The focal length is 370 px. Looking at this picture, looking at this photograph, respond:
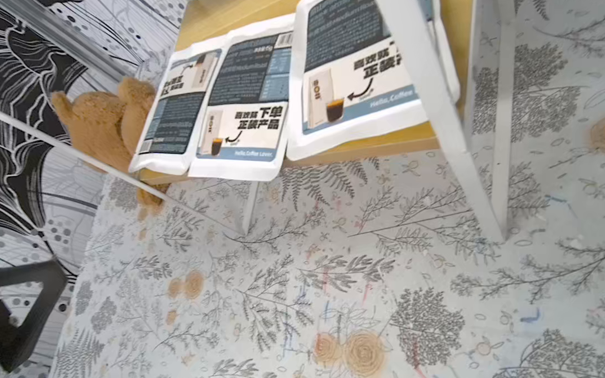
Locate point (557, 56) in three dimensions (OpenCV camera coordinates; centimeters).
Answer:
(21.6, -10.3, 35.1)

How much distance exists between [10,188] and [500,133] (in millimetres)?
810

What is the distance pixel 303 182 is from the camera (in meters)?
0.46

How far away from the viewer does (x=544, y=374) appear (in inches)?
10.43

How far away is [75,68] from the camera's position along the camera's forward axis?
0.83 meters

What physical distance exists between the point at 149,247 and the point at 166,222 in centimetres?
4.8

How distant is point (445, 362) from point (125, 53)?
86.6 cm

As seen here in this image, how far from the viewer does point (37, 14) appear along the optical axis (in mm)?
756

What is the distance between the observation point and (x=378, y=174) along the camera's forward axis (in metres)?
0.40

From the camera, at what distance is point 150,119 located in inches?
14.33

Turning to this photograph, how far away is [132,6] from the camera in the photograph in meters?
0.74

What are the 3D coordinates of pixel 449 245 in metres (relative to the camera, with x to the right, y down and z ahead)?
(0.127, 0.048, 0.334)

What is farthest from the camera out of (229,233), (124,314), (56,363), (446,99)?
(56,363)

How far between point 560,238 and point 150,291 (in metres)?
0.51

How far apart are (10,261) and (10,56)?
1.228 feet

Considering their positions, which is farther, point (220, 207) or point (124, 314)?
point (124, 314)

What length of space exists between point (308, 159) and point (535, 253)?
0.20 meters

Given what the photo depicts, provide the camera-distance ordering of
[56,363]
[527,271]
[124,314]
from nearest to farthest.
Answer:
1. [527,271]
2. [124,314]
3. [56,363]

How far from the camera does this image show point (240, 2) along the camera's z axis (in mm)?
364

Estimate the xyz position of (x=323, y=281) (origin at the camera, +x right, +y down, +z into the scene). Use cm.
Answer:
(2.1, 9.2, 38.7)

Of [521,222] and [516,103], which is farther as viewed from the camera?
[516,103]

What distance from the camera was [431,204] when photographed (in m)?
0.36

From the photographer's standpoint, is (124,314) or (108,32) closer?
(124,314)
